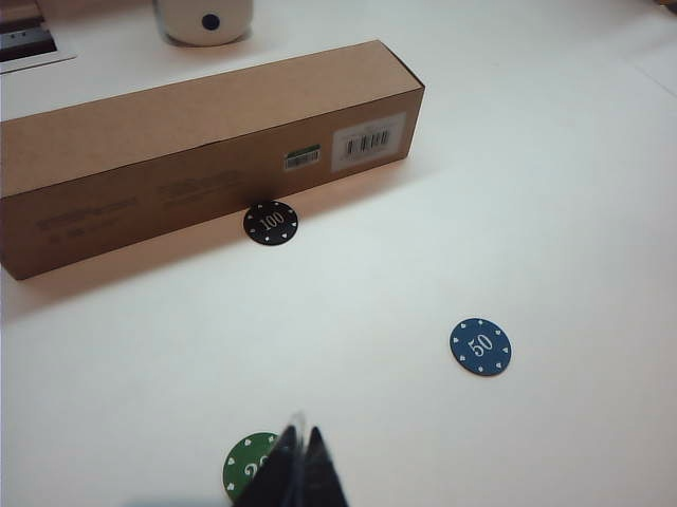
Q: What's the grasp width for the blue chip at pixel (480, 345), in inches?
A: approx. 1.5 in
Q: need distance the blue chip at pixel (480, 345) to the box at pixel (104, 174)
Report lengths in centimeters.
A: approx. 24.8 cm
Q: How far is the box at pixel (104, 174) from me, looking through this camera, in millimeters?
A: approx. 274 mm
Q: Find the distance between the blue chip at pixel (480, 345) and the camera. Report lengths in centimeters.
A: approx. 30.6 cm
